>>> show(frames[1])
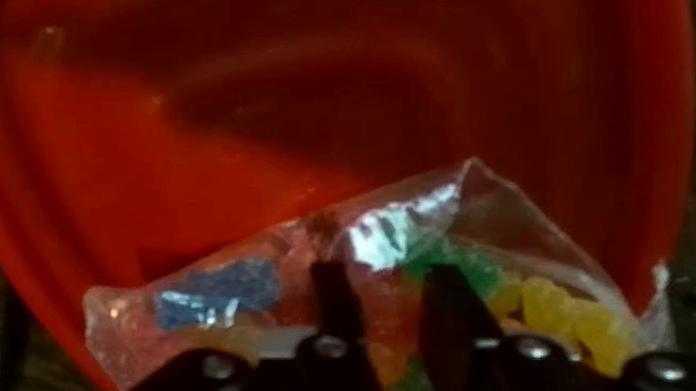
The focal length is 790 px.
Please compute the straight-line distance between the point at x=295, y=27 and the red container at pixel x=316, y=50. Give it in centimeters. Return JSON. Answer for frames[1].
{"result_cm": 0.7}
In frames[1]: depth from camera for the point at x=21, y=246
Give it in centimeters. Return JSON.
{"result_cm": 17.8}
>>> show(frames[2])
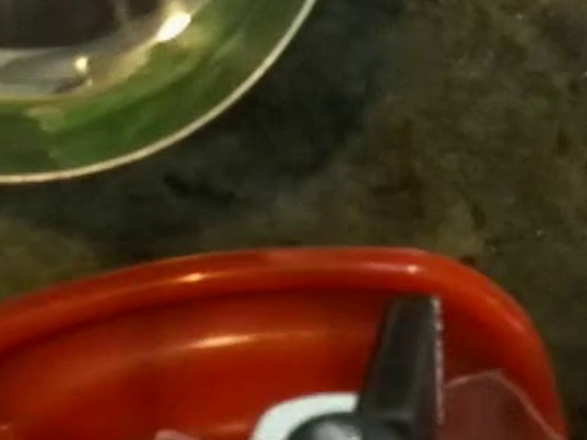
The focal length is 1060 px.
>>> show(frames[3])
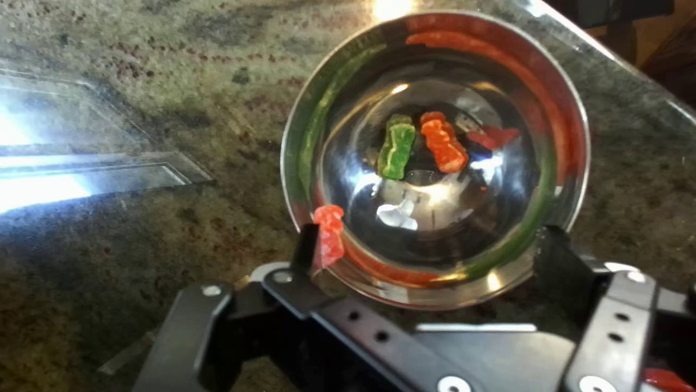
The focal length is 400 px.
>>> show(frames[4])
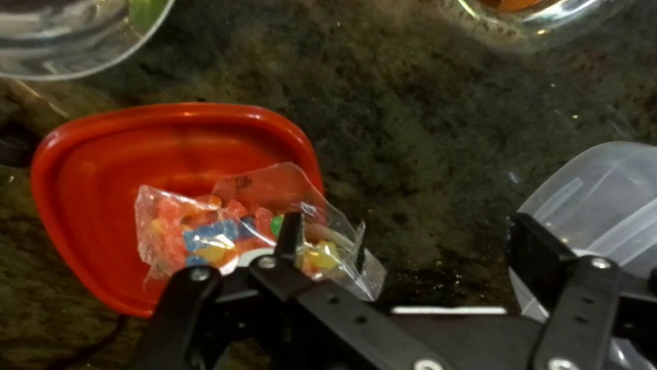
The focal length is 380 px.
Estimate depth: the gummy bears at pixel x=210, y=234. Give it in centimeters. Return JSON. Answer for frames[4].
{"result_cm": 20.8}
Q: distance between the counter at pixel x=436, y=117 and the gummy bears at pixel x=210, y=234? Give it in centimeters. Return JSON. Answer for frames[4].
{"result_cm": 14.5}
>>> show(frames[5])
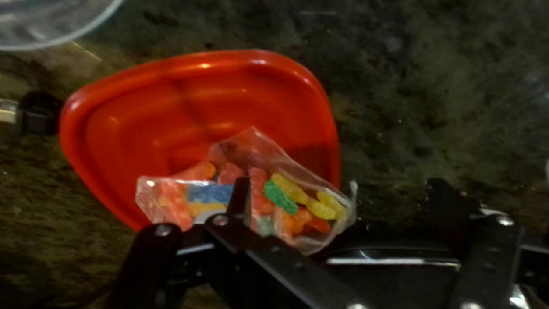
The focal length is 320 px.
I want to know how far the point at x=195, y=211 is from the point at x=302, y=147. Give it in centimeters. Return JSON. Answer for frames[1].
{"result_cm": 3.1}
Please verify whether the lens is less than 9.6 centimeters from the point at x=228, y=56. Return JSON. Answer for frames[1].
{"result": false}
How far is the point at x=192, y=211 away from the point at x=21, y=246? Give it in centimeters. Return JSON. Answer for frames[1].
{"result_cm": 4.2}
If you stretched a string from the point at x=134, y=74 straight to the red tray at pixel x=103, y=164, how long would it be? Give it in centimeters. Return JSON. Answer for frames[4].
{"result_cm": 5.1}
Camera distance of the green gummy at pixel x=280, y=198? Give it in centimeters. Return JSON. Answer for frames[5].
{"result_cm": 19.2}
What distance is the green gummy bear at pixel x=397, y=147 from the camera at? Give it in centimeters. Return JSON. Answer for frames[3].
{"result_cm": 20.3}
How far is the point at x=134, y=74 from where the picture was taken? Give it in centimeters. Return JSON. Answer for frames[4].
{"result_cm": 19.0}
